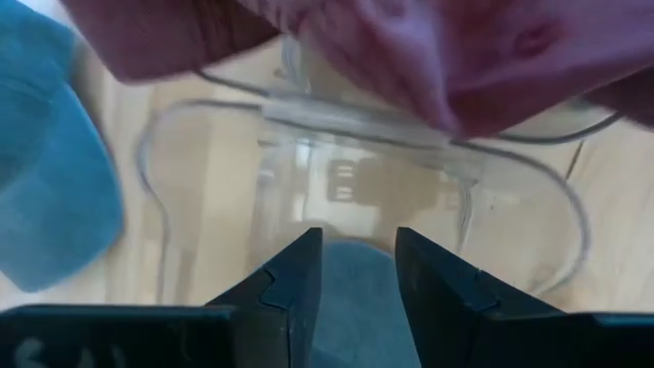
Measured from the fingertips, the brim at (59, 198) is 23.0 cm away.
